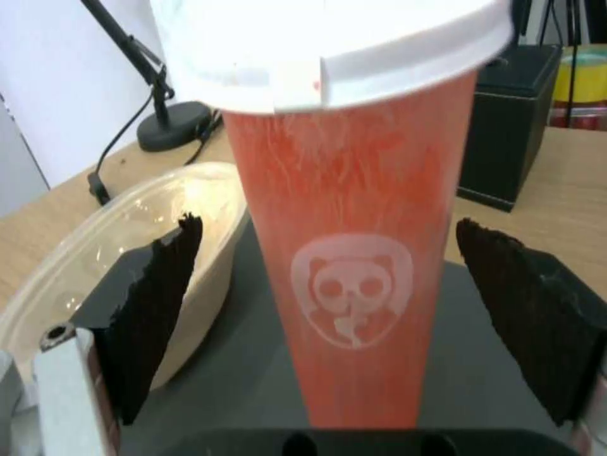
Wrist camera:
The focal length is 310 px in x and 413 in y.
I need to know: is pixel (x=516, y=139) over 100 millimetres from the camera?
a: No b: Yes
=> b
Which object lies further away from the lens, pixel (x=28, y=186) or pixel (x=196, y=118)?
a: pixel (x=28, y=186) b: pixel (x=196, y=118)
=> a
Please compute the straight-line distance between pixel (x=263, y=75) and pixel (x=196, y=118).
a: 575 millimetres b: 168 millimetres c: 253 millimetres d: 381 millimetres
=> a
